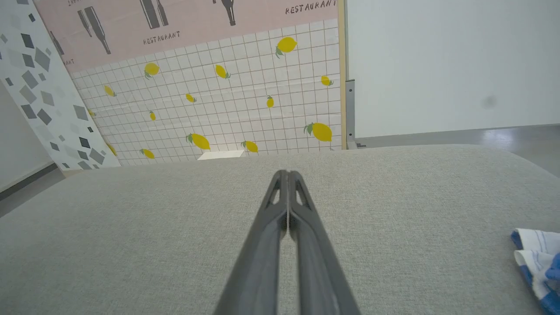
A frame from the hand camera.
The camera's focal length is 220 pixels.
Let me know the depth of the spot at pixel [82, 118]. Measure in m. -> approximately 1.102 m
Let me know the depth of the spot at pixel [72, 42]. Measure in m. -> approximately 0.900 m
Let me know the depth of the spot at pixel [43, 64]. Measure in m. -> approximately 0.976 m
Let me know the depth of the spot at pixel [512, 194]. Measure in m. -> approximately 0.262 m
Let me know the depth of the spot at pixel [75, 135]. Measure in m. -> approximately 1.173 m
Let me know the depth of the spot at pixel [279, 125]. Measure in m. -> approximately 0.935 m
